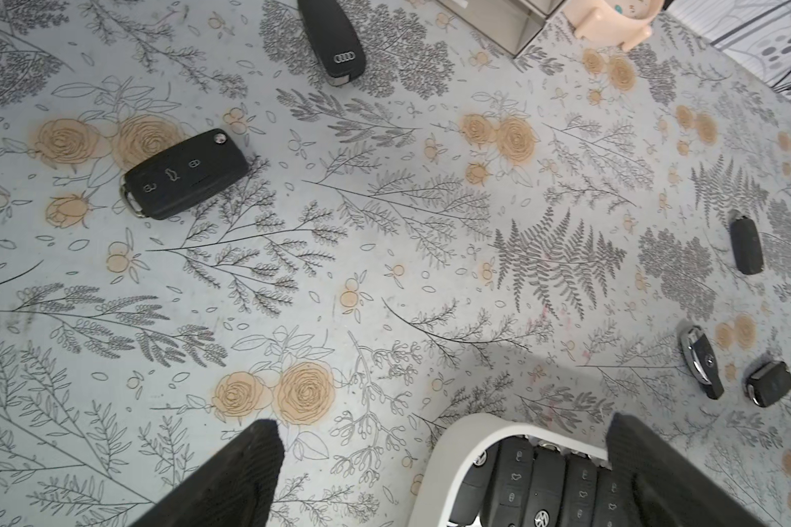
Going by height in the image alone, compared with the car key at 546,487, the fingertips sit higher.
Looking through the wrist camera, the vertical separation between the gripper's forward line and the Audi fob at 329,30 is 10.3 cm up.
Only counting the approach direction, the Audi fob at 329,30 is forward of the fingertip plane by 22.7 cm.
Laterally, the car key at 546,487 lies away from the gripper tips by 8.6 cm to the right.
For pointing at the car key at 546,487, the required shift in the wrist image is down.
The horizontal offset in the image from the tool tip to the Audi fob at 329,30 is 8.0 cm to the left.
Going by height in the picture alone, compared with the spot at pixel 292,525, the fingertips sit higher.
